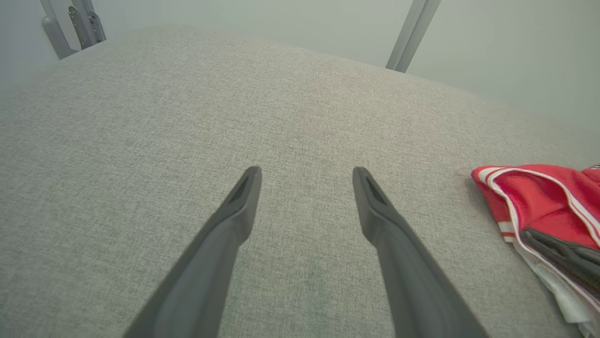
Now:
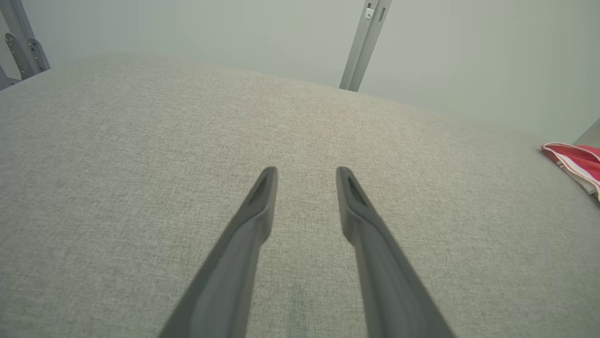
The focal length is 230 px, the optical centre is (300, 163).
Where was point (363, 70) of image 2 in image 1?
[413, 52]
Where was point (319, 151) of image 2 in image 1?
[375, 130]
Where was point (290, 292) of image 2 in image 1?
[348, 266]
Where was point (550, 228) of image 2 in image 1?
out of view
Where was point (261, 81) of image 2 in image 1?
[311, 57]
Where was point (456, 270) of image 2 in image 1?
[520, 266]
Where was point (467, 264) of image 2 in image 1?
[532, 261]
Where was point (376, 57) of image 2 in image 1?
[429, 39]
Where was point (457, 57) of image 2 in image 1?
[522, 43]
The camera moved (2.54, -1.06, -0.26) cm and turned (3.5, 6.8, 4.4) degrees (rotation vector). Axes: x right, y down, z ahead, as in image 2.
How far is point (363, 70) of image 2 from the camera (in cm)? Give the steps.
Same point in image 1: (413, 52)
Lens distortion: small
With the camera's turn undone = (413, 52) rotated by (-3.5, -6.8, -4.4) degrees = (371, 67)
Shift in x = 371 - 363 = 8 px, too small to triangulate
Estimated depth ≈ 67.3 cm
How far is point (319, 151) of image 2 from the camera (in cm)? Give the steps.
Same point in image 1: (375, 130)
Lens distortion: small
With the camera's turn undone = (375, 130) rotated by (-3.5, -6.8, -4.4) degrees = (343, 141)
Shift in x = 343 - 319 = 24 px
Pixels from centre = 343 - 300 = 43 px
Depth = (focal length · move right - pixels from centre · move ahead) / shift = (230 · 2.54 - 43 · (-0.26)) / 24 = (584.2 - (-11.18)) / 24 = 595.38 / 24 = 24.8 cm
